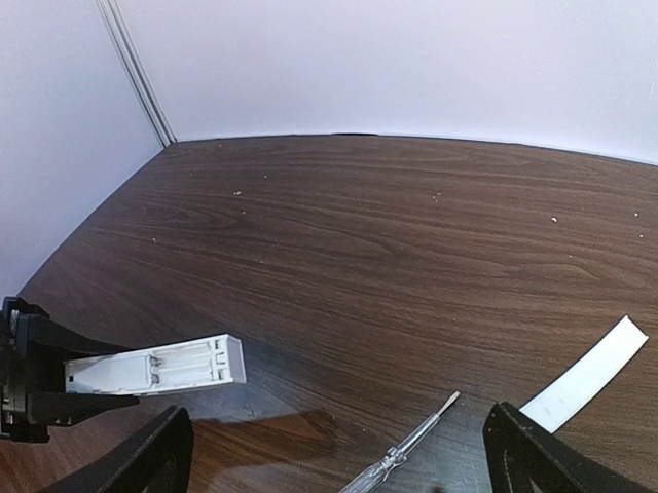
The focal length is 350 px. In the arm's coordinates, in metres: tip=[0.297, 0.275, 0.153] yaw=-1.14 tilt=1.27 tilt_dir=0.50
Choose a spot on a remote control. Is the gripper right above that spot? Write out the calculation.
Remote control: pixel (153, 371)
Spot straight below the gripper: (393, 490)
Offset right in the image ≈ -0.135 m
Offset up in the image ≈ 0.059 m
Image right, in the arm's axes = (cos(yaw), sin(yaw)) = (cos(-1.14), sin(-1.14)) = (0.418, -0.909)
Image up, in the arm's axes = (-sin(yaw), cos(yaw)) = (0.909, 0.418)
Move = offset right * image right + offset up * image up = -0.135 * (0.418, -0.909) + 0.059 * (0.909, 0.418) = (-0.003, 0.147) m
Goal = tip + move = (0.297, 0.275) + (-0.003, 0.147) = (0.294, 0.422) m
Distance to move = sqrt((-0.003)^2 + 0.147^2) = 0.147 m
Lined up (within 0.02 m)? 0.147 >= 0.02, so no
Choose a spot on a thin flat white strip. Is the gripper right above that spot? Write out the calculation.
Thin flat white strip: pixel (586, 385)
Spot straight below the gripper: (393, 490)
Offset right in the image ≈ 0.152 m
Offset up in the image ≈ 0.043 m
Image right, in the arm's axes = (cos(yaw), sin(yaw)) = (cos(-1.14), sin(-1.14)) = (0.418, -0.909)
Image up, in the arm's axes = (-sin(yaw), cos(yaw)) = (0.909, 0.418)
Move = offset right * image right + offset up * image up = 0.152 * (0.418, -0.909) + 0.043 * (0.909, 0.418) = (0.103, -0.120) m
Goal = tip + move = (0.297, 0.275) + (0.103, -0.120) = (0.400, 0.155) m
Distance to move = sqrt(0.103^2 + (-0.120)^2) = 0.158 m
Lined up (within 0.02 m)? 0.158 >= 0.02, so no
